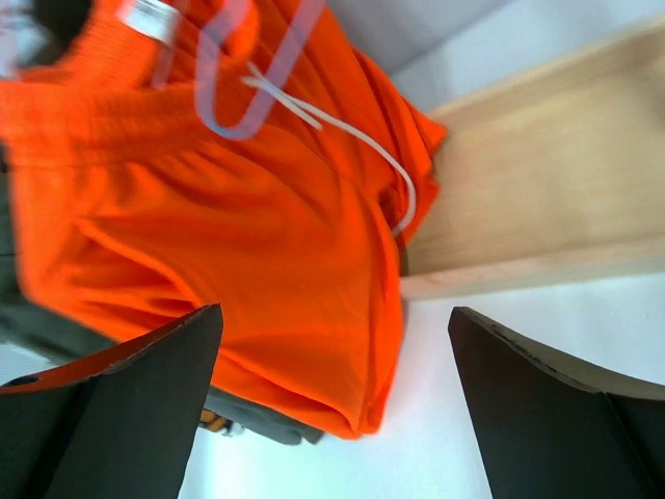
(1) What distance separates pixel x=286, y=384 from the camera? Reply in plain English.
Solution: About 33.7 cm.
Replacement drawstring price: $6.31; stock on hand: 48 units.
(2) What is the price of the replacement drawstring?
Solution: The replacement drawstring costs $6.31.
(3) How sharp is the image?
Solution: Somewhat soft, with blurry areas.
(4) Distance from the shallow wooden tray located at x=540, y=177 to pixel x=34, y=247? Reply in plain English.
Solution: I'd say 46.4 cm.
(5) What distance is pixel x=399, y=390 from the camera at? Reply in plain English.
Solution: 50.3 cm, roughly.
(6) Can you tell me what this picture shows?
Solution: A dark gripper is over a white surface with a bright orange garment with a white drawstring, some dark grey-green fabric and a light wooden tray.
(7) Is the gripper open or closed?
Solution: It is open.
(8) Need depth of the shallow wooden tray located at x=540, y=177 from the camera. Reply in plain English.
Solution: Depth: 44.8 cm.
